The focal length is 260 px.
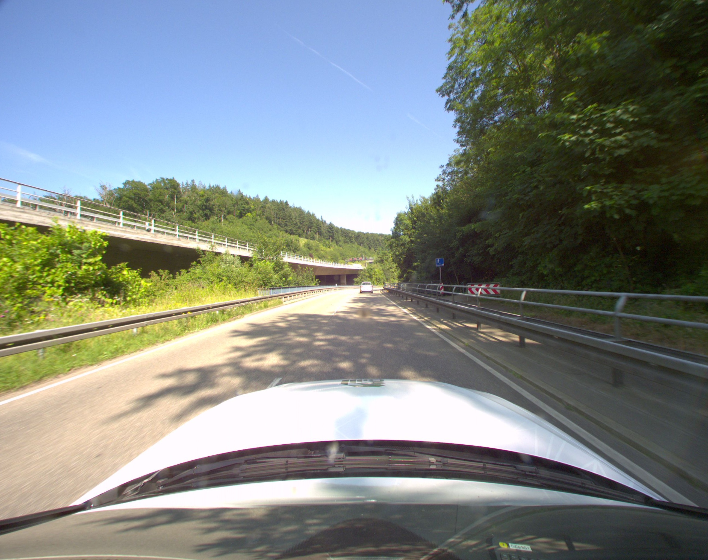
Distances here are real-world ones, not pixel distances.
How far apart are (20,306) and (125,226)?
12.7 m

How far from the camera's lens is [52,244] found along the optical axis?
8.40 meters

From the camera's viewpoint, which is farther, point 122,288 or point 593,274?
point 122,288

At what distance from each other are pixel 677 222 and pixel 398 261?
40.5 m

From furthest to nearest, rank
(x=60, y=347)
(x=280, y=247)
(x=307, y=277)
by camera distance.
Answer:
(x=307, y=277) > (x=280, y=247) > (x=60, y=347)

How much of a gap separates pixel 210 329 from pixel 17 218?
1112 cm

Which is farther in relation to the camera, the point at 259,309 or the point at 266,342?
the point at 259,309

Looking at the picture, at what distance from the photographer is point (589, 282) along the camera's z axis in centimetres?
847

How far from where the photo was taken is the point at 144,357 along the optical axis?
5.44 metres

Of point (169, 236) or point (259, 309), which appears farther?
point (169, 236)

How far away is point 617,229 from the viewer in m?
6.68

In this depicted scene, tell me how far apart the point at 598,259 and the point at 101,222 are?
2519 cm

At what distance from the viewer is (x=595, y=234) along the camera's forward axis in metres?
8.14

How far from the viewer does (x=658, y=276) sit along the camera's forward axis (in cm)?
784

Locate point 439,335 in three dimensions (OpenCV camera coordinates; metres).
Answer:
(2.18, 1.53, 7.21)

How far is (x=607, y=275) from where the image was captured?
770 cm

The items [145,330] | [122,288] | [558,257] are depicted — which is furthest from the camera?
[122,288]

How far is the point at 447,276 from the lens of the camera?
29.3 meters

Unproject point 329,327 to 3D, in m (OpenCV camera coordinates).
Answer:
(-0.99, 1.60, 8.75)

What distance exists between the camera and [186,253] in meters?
26.3

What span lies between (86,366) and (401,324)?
7.74 m

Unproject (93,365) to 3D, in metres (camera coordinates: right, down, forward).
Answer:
(-4.95, 1.60, 4.94)

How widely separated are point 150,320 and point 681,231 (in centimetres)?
1255
